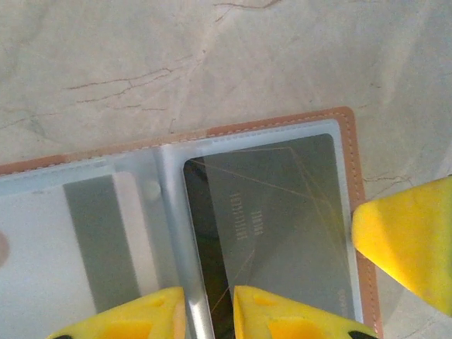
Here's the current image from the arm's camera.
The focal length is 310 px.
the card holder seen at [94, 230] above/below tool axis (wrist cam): 0.026 meters up.
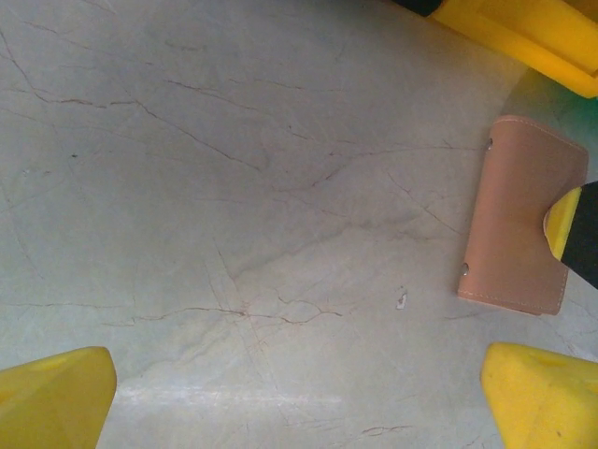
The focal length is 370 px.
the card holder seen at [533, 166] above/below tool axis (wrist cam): 0.013 meters up.
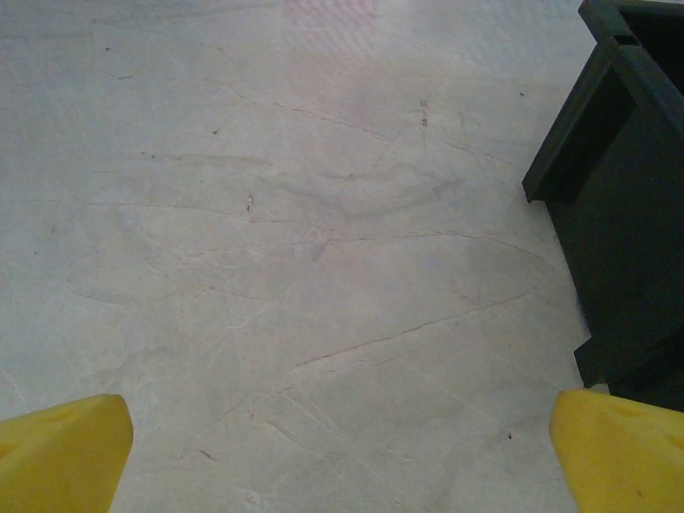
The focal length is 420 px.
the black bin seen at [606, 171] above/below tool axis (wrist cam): 0.034 meters up.
